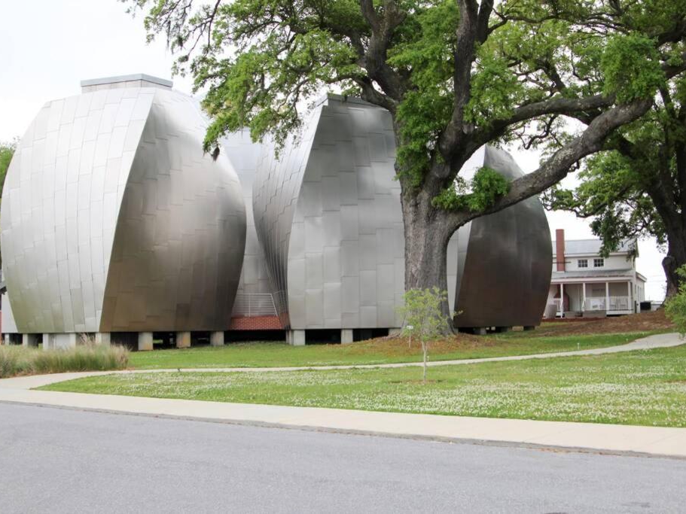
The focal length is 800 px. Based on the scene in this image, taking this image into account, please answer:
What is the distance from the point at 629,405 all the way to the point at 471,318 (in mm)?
28199

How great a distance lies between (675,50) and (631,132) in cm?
815

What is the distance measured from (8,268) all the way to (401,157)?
22.6 meters

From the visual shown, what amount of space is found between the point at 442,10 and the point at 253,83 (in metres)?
7.25

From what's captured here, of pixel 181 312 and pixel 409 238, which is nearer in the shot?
pixel 409 238

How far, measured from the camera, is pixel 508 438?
10306mm

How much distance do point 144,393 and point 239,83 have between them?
1340cm

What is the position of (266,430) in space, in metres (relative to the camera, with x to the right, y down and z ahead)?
(-1.15, 2.60, 12.04)

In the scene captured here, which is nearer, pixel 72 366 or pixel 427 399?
pixel 427 399

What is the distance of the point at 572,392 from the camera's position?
1497cm

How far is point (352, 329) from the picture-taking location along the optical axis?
125 feet

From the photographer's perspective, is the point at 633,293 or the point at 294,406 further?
the point at 633,293

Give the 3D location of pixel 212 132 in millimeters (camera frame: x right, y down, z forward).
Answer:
(-4721, -4531, 29178)

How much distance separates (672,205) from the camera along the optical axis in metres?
41.1

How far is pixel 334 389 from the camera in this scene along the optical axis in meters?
17.3

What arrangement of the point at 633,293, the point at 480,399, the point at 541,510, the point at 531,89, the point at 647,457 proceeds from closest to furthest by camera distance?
the point at 541,510
the point at 647,457
the point at 480,399
the point at 531,89
the point at 633,293

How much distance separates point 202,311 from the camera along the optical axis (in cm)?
4042

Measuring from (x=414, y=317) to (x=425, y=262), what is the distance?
477 inches

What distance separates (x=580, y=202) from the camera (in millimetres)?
46354

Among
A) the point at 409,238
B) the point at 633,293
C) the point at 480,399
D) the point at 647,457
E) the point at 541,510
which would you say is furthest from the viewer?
the point at 633,293

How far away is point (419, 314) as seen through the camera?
65.5 ft

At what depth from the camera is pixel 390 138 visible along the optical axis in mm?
39009

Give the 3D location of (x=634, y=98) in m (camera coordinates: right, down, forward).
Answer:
(9.94, -5.42, 27.30)
